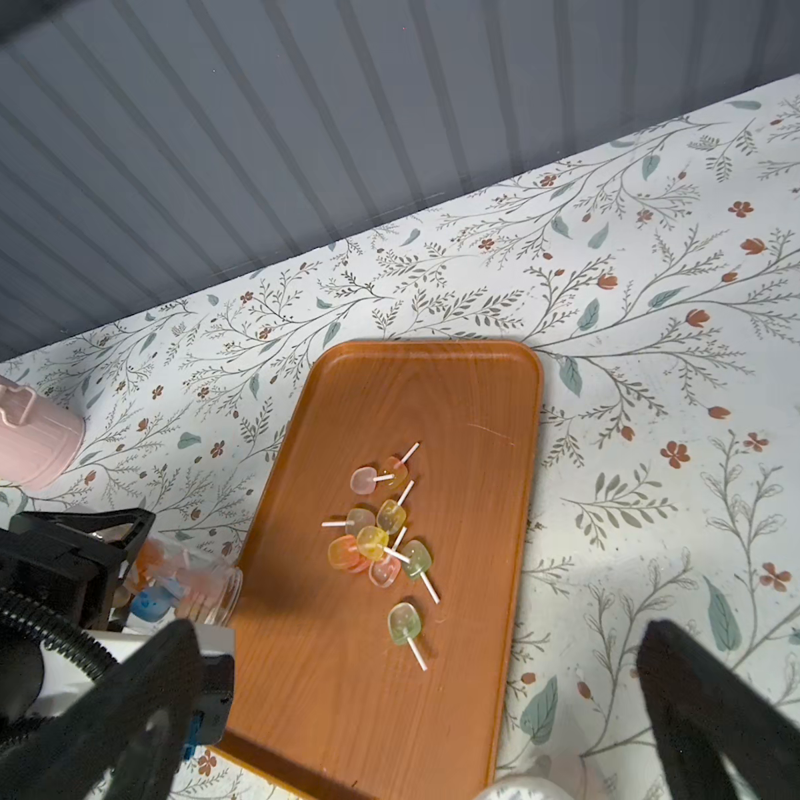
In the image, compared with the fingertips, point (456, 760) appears lower.
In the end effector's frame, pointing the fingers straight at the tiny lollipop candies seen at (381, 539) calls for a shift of 3.5 centimeters left and 15.0 centimeters down.
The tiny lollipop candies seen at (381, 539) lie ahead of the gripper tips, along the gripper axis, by 18.8 centimeters.
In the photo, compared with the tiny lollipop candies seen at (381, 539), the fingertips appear lower.
